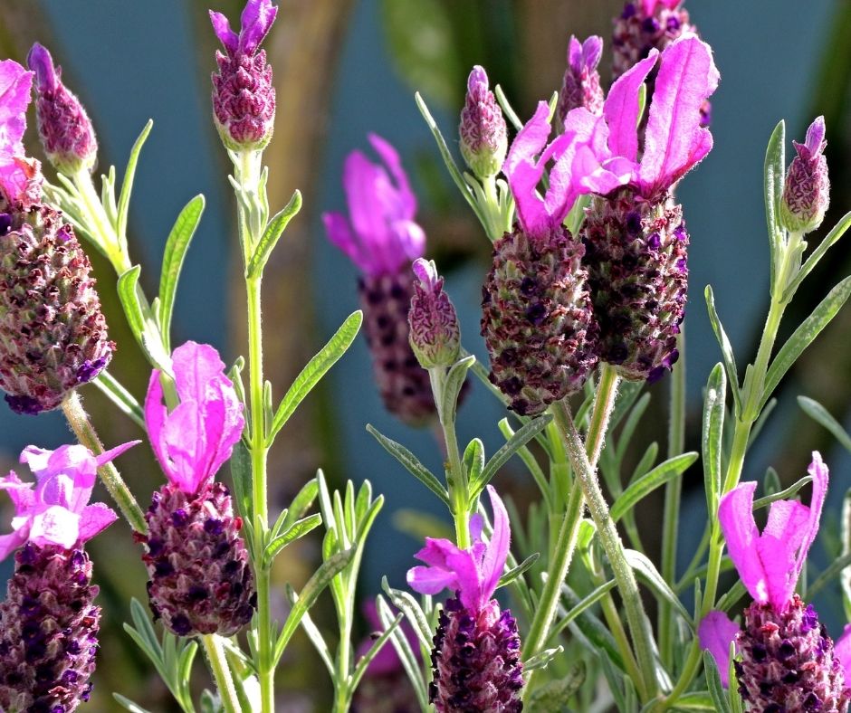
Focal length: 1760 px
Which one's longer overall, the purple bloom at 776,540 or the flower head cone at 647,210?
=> That's the flower head cone.
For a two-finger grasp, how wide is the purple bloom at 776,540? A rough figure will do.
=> 1 cm wide.
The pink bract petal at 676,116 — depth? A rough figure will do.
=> That's 20 cm.
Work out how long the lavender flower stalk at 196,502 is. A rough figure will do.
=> Roughly 3 cm.
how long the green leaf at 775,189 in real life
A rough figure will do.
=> Probably 2 cm.
